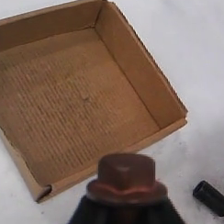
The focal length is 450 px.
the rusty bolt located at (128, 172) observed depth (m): 0.107
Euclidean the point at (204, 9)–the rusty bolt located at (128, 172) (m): 0.492
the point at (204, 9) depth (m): 0.565
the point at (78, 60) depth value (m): 0.453
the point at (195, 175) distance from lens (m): 0.442
